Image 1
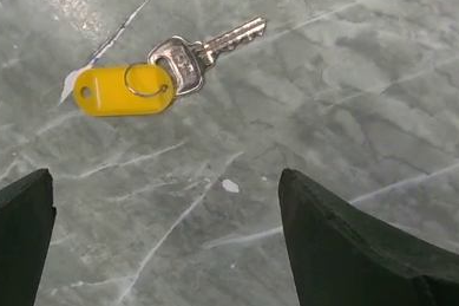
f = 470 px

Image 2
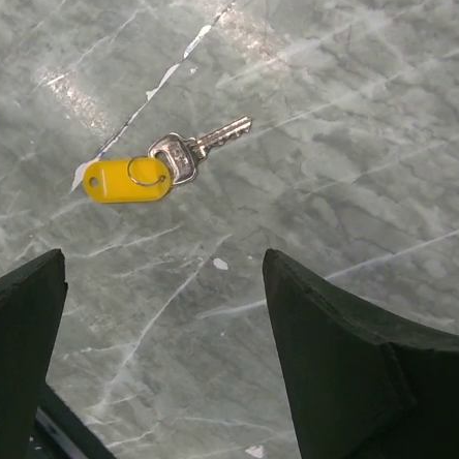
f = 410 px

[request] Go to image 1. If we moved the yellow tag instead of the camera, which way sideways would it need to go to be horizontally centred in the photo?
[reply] right
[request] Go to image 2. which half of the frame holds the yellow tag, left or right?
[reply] left
